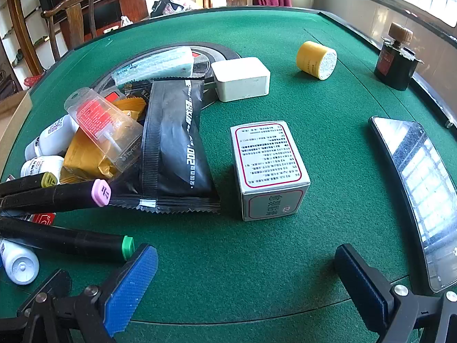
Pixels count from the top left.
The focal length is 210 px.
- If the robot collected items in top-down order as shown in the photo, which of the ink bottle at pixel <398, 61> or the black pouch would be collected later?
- The black pouch
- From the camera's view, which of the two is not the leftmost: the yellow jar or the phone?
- The phone
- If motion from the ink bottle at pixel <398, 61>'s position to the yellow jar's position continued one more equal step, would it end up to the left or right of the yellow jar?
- Left
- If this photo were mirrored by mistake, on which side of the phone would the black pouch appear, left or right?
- Right
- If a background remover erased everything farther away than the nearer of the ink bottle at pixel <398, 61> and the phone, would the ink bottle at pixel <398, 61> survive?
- No
